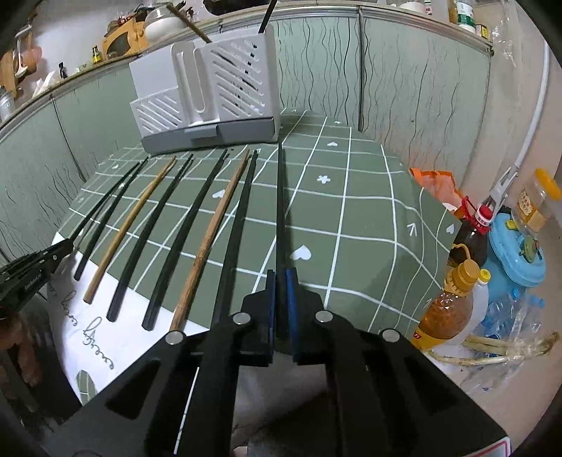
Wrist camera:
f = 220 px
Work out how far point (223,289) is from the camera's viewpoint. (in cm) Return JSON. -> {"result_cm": 14.2}
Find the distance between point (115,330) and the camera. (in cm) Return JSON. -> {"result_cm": 11.7}
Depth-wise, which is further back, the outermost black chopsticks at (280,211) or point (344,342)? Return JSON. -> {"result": "outermost black chopsticks at (280,211)"}
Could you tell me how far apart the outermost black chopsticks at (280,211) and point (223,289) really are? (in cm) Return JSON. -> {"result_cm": 8.6}
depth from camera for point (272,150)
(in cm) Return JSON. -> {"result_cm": 28.2}
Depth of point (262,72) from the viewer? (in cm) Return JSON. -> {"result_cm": 22.8}
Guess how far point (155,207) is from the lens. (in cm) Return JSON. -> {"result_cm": 21.6}
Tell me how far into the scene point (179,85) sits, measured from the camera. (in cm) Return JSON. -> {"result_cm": 24.2}
